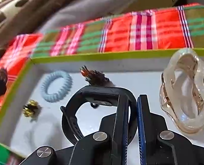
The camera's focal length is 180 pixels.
Estimate how far the tray seen at (120, 54) lies from the spot at (99, 155) in the physical scene.
16.7 cm

Camera distance of the tray seen at (120, 54)?
22.5 cm

Tell me the distance between the camera and the spot at (51, 116).
24.1 cm

Give the depth of the spot at (112, 73) relative to the camera.
24.8 cm

what is distance of the spot at (14, 154) to the camera
22.3 cm

